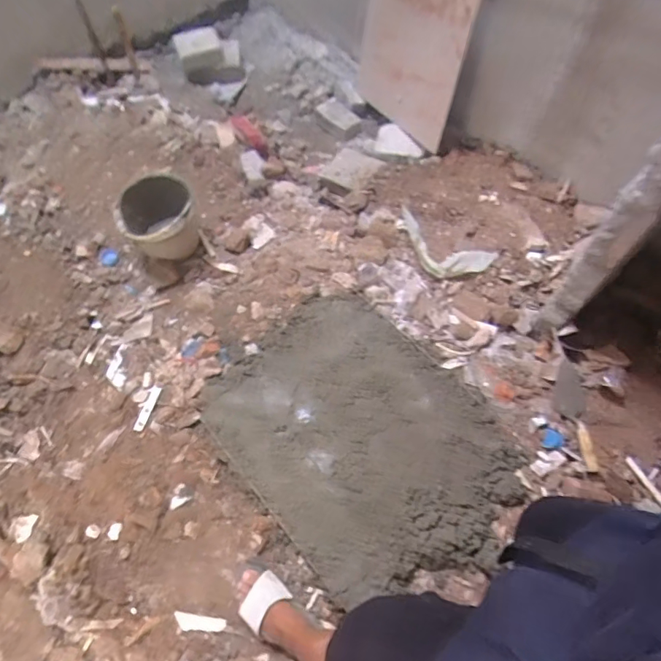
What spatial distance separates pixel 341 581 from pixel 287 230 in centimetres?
117.0

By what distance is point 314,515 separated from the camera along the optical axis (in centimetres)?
113.3

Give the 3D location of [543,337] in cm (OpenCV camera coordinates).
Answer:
(65.8, 2.1, 140.1)

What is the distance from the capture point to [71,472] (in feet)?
4.108

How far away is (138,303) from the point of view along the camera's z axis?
1517 millimetres

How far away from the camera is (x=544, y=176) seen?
175.3 cm

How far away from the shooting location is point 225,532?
1141 millimetres

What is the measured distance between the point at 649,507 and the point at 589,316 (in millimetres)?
601

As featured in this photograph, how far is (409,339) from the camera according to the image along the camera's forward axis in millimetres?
1433

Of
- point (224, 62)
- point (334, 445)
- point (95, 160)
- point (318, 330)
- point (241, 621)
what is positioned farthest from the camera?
point (224, 62)

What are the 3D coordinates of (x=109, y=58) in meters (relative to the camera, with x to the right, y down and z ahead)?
(-1.122, -1.376, 2.301)

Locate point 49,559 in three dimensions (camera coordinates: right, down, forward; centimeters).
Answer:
(-73.0, 59.5, 117.8)

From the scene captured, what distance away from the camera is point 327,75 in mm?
2551

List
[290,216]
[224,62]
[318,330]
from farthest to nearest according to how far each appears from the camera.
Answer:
[224,62], [290,216], [318,330]

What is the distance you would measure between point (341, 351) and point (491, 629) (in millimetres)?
955

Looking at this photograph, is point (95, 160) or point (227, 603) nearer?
point (227, 603)

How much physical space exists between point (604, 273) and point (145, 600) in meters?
1.384

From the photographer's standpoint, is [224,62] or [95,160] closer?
[95,160]

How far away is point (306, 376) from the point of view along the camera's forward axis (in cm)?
133.8

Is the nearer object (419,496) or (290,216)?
(419,496)

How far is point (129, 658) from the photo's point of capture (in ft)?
3.421

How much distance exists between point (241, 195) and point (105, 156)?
0.661 metres

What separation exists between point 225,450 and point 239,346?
33.7 centimetres
